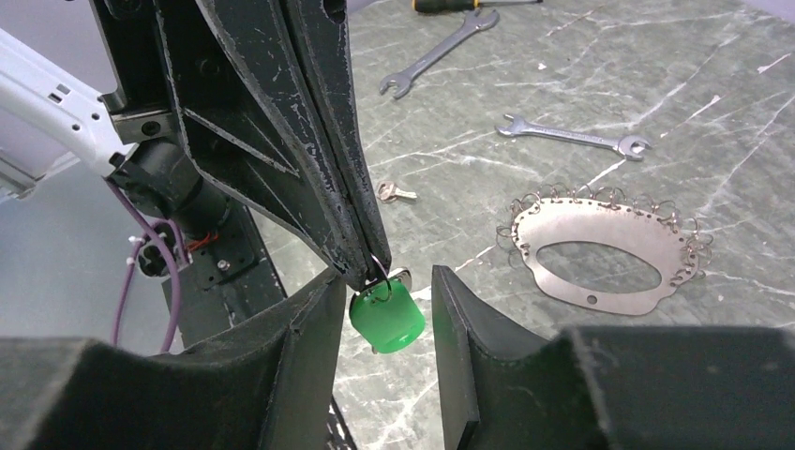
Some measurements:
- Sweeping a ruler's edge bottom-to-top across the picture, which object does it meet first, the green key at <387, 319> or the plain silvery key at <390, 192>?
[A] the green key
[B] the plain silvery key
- A
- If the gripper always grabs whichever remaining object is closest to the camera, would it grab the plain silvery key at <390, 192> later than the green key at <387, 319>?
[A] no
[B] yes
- B
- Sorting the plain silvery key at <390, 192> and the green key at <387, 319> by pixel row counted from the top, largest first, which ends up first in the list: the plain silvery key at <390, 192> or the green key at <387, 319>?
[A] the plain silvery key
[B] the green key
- B
